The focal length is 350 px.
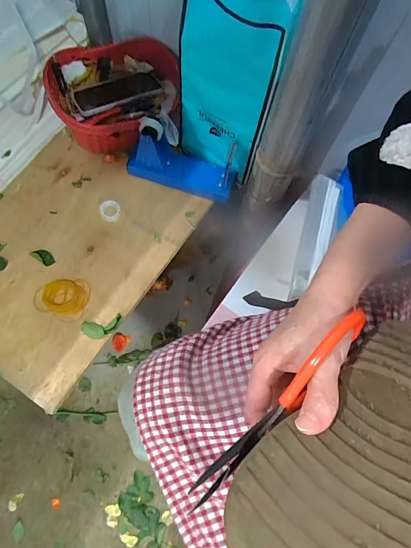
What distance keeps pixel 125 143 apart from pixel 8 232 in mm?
270

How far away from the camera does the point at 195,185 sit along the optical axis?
0.665 meters

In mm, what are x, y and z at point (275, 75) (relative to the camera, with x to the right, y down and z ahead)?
(92, -261, 461)

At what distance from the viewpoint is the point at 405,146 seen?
0.270m

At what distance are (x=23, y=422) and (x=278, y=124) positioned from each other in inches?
32.55

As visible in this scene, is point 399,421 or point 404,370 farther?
point 404,370

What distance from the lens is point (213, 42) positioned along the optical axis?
1.500ft

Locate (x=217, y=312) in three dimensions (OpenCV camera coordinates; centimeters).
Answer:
(1.8, 6.1, 56.1)

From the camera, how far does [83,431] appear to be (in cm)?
81.9

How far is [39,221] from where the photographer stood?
2.160ft

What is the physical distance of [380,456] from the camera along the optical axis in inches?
8.67

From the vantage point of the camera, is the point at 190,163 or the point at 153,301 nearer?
the point at 190,163

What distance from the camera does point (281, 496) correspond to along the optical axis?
20.9 centimetres

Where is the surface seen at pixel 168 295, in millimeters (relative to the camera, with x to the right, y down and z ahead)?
(-100, 58, 948)

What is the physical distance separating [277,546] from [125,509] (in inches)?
28.47

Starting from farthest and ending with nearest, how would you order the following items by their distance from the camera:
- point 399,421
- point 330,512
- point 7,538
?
point 7,538 → point 399,421 → point 330,512

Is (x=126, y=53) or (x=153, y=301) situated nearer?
(x=126, y=53)

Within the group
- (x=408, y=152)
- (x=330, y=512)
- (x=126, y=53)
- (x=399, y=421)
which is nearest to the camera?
(x=330, y=512)

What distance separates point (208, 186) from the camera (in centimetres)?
65.9

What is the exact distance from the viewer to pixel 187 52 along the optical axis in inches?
19.96

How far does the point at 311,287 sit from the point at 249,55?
336mm

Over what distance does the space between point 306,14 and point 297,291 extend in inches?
13.11

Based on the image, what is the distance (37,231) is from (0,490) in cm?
59.2
